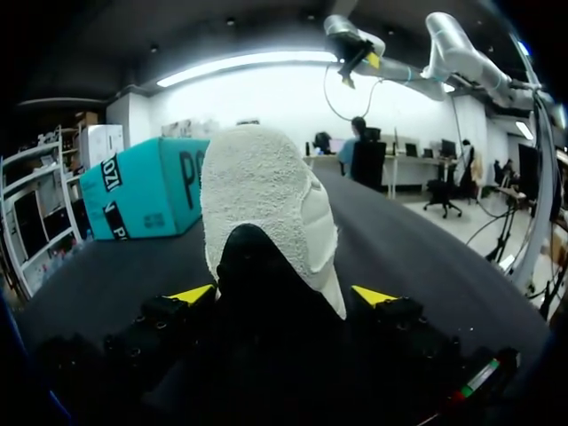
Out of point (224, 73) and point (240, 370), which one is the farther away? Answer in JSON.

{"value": "point (224, 73)"}

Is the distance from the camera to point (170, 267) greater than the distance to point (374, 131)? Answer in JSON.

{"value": false}

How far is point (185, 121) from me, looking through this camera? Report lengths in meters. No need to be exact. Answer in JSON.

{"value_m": 2.7}

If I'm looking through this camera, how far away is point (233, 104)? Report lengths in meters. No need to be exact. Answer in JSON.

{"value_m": 2.7}

